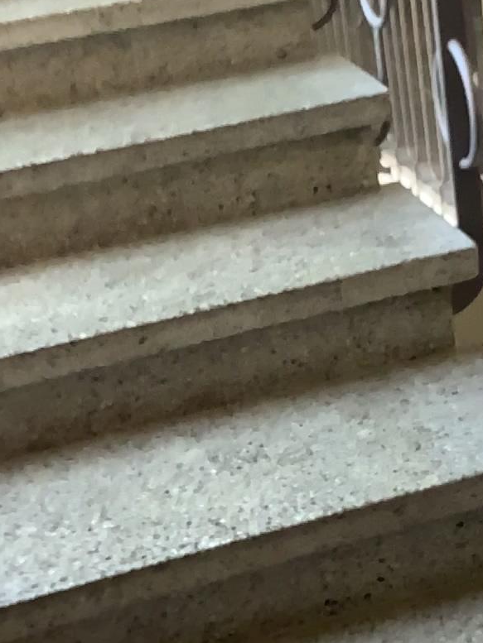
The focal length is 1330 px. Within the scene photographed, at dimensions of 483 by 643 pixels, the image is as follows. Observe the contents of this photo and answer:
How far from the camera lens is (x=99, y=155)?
1.96m

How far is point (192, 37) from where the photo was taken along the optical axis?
7.26ft

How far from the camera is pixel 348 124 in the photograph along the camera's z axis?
79.8 inches

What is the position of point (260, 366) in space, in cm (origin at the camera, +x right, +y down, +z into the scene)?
(3, 6, 179)

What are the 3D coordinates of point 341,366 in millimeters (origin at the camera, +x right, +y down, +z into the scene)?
(137, 61, 1817)

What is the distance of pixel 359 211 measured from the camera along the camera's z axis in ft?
6.60

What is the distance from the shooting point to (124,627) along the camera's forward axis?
154 centimetres

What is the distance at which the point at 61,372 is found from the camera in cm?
173

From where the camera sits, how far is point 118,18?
220cm

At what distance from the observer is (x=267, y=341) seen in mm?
1775

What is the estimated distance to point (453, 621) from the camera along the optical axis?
156cm
